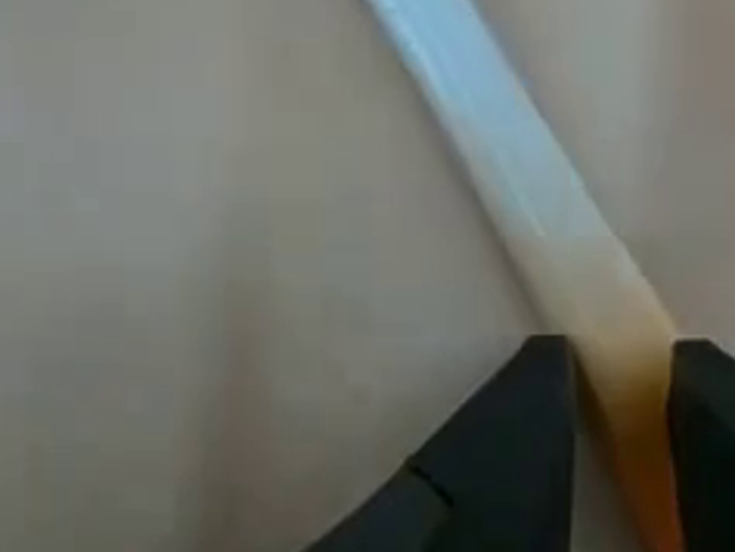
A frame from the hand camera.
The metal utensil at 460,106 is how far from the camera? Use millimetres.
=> About 97 millimetres
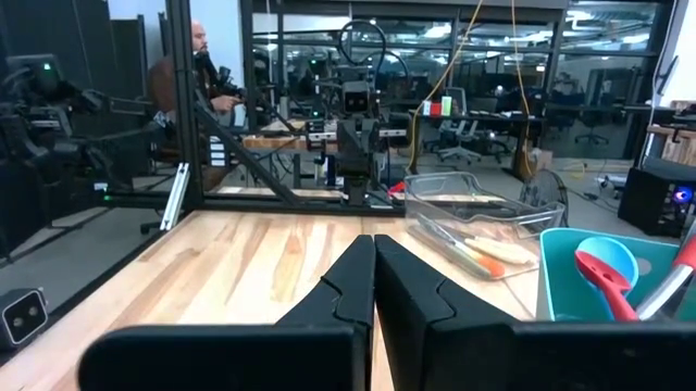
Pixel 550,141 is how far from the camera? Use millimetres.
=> About 4255 millimetres
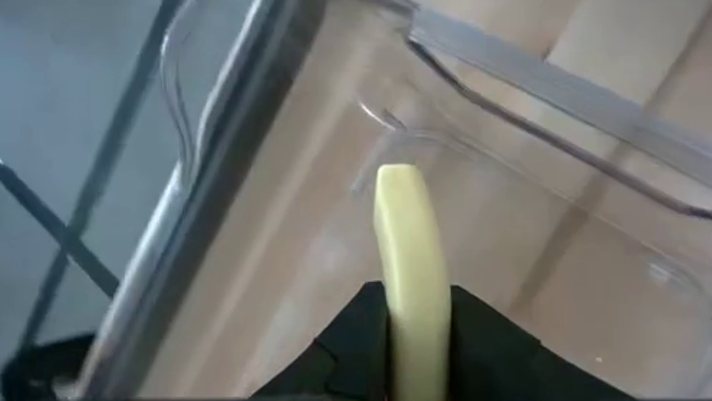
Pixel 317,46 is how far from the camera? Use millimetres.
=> About 213 millimetres
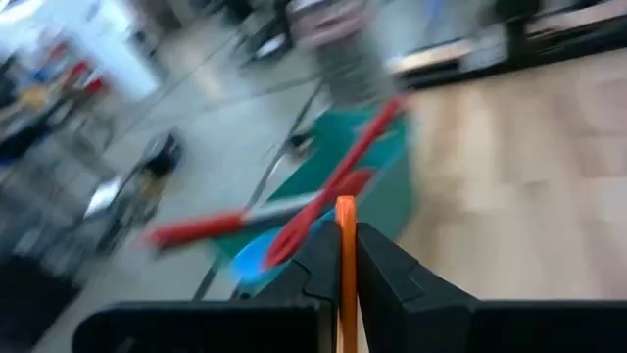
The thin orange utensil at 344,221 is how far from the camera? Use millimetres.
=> About 101 millimetres
